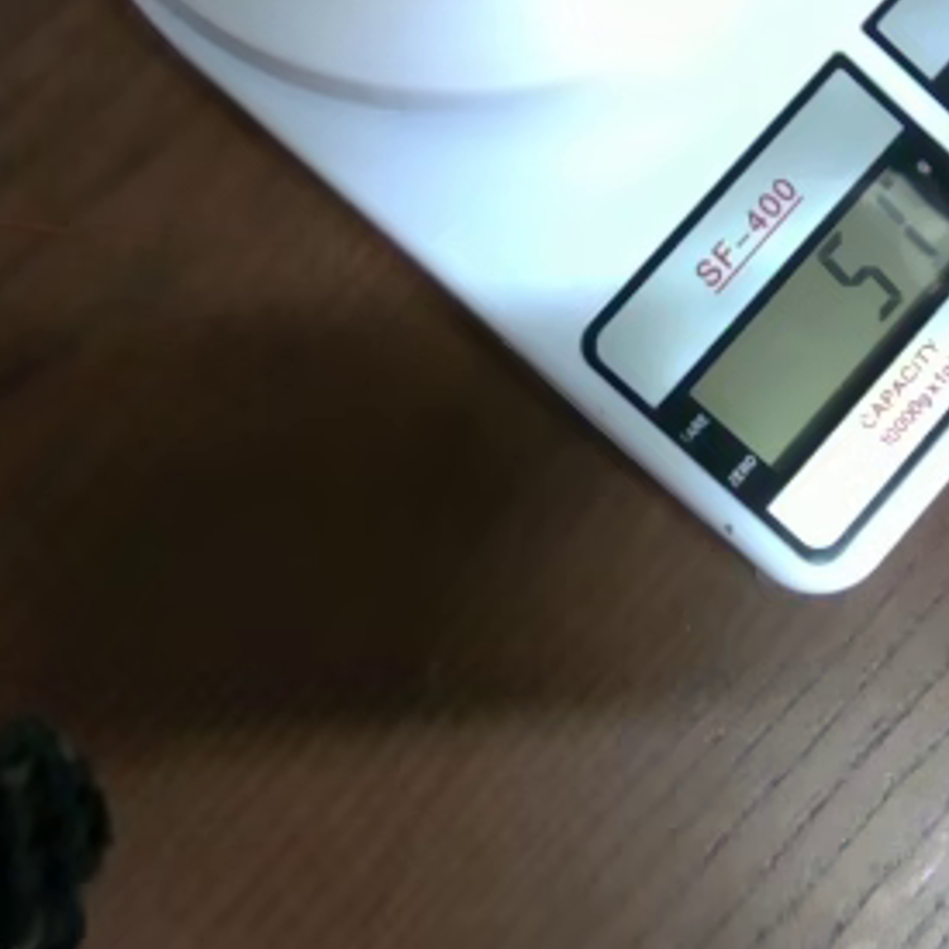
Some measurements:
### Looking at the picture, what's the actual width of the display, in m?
0.018 meters

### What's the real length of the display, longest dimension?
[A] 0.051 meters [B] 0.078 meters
[A] 0.051 meters

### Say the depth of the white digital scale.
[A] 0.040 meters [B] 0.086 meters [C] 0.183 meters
[C] 0.183 meters

